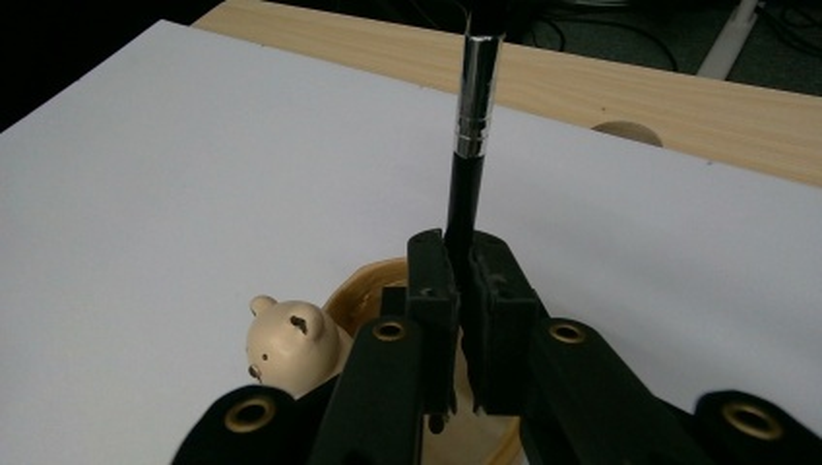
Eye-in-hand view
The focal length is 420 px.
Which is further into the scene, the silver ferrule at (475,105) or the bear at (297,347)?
bear
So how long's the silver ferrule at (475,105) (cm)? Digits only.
2.2
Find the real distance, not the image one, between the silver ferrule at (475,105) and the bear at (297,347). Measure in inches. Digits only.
3.0
